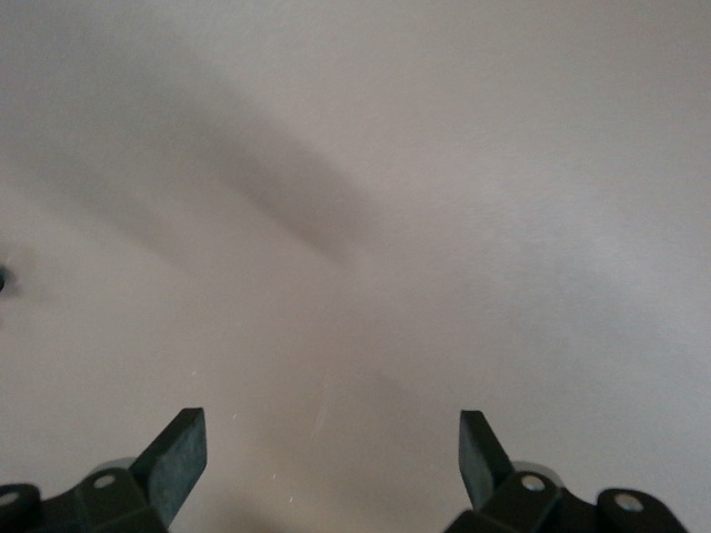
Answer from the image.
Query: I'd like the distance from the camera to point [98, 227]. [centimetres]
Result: ~25.0 cm
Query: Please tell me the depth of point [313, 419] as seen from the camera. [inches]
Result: ~11.7 in
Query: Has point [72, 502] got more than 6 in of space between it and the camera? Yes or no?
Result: No
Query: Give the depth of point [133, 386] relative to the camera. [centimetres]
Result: ~28.8 cm
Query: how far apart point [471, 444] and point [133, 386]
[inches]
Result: ~9.6 in
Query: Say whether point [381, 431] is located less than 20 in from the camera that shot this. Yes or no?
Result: Yes
